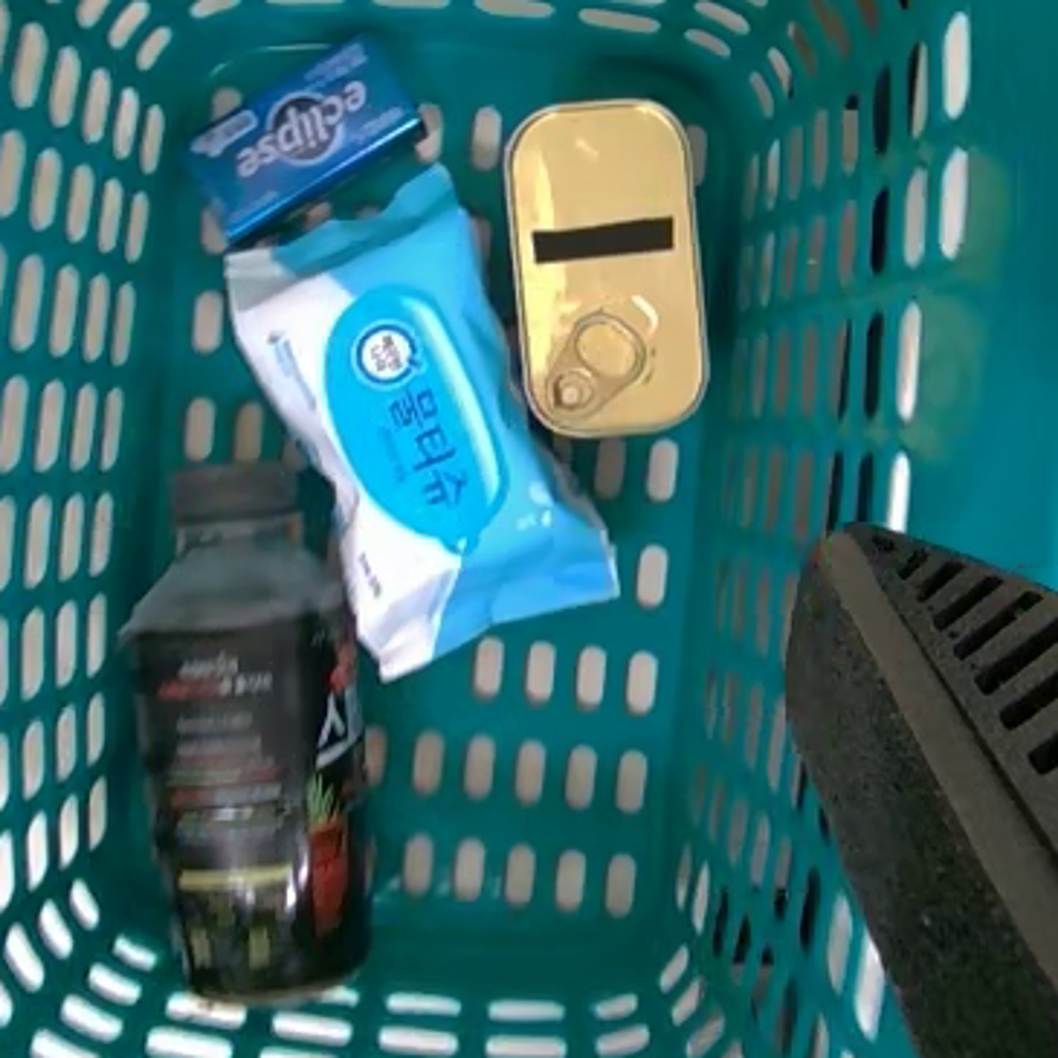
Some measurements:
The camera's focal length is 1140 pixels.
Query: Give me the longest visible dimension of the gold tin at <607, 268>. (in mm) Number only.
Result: 100
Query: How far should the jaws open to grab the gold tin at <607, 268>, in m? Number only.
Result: 0.056
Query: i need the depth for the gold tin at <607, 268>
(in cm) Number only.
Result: 34.4
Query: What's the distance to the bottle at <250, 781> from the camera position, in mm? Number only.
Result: 332
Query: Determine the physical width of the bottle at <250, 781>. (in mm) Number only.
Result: 65
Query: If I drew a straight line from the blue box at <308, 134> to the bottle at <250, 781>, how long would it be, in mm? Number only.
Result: 205
